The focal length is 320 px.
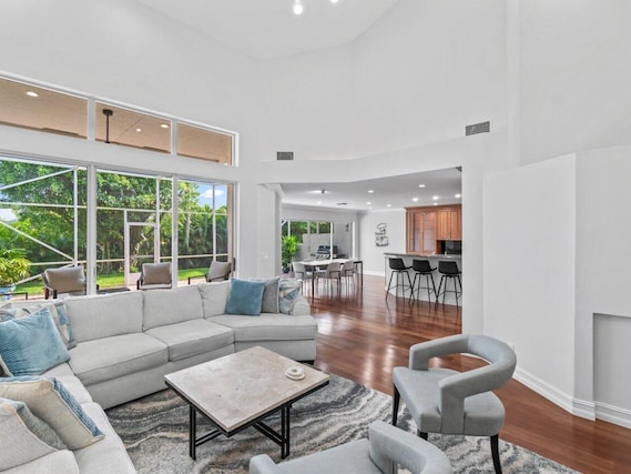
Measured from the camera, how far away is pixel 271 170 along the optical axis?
6073mm

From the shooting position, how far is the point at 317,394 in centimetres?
293

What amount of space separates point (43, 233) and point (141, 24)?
3398mm

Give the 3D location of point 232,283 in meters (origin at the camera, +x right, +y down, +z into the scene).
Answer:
(-1.09, 0.61, 4.10)

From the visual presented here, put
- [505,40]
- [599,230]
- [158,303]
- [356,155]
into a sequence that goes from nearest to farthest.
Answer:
[599,230] < [158,303] < [505,40] < [356,155]

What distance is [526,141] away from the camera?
3.66 metres

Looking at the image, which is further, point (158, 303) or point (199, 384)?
point (158, 303)

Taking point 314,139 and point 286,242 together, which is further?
point 286,242

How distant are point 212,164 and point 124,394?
3.95 metres

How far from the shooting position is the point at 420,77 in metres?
5.26

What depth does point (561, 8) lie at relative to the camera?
136 inches

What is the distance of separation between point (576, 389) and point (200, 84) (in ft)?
20.8

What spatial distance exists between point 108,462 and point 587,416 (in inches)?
135

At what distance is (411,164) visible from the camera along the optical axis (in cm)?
503

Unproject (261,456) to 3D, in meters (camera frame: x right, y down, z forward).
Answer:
(-0.23, 0.91, 1.31)

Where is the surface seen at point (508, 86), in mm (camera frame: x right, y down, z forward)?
(2358, -1849, 3983)

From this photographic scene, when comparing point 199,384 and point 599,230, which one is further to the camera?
point 599,230

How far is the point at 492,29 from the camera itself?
437cm

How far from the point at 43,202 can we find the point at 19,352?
2.61 metres

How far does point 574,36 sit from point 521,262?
7.88 feet

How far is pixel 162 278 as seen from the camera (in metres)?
5.03

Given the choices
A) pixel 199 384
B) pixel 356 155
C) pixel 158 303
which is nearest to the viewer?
pixel 199 384

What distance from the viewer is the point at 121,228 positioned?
4.68 meters
